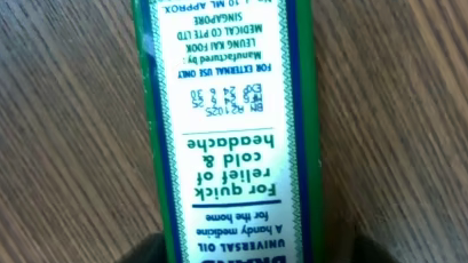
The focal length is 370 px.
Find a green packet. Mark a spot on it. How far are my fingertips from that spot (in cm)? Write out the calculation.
Where the fingertips would meet: pixel (258, 251), depth ≈ 9.5 cm
Green packet: pixel (221, 8), depth ≈ 6.2 cm
Ahead = object depth - fingertip depth = 6.2 - 9.5 = -3.3 cm
Right of the fingertips ≈ -0.6 cm
Down from the fingertips ≈ -5.3 cm
Straight-line distance = √(ahead² + right² + down²) = √((-3.3)² + (-0.6)² + (-5.3)²) = 6.3 cm
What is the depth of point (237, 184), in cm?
6.7
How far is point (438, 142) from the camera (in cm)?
9.1
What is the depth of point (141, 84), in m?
0.094
